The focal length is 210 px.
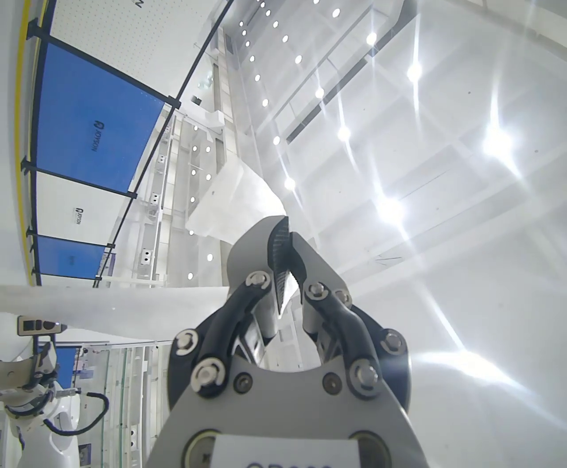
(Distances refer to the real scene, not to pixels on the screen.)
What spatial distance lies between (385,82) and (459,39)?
167.3 centimetres

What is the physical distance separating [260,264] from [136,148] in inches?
114.82

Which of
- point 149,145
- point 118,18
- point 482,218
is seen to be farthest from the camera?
point 482,218

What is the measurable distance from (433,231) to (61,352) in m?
8.251

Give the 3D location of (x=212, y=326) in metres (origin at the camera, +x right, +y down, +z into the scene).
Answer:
(-0.027, 0.033, 0.074)

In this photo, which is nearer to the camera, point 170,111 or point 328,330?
point 328,330

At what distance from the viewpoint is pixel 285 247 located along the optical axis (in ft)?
0.388

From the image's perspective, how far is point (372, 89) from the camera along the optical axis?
5.111 m

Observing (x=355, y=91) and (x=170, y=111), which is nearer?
(x=170, y=111)

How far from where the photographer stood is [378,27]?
4989mm

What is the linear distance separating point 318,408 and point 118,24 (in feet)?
8.188

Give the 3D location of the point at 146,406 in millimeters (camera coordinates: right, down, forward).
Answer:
(-3947, 4754, 5466)

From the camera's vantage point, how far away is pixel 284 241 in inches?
4.68

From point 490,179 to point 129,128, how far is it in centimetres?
546.8

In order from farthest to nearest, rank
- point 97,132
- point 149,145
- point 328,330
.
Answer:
1. point 149,145
2. point 97,132
3. point 328,330

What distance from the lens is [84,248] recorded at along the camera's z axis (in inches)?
127.87

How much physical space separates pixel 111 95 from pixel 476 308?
18.632 feet

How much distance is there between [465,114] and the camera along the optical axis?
3.904 meters

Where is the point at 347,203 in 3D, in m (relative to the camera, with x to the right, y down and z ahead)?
(1.461, -0.758, 5.258)

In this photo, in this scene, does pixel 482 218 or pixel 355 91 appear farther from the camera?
pixel 355 91

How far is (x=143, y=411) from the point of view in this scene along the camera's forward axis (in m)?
5.412

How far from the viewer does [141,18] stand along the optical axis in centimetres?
143.7

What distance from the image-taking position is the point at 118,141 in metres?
2.159
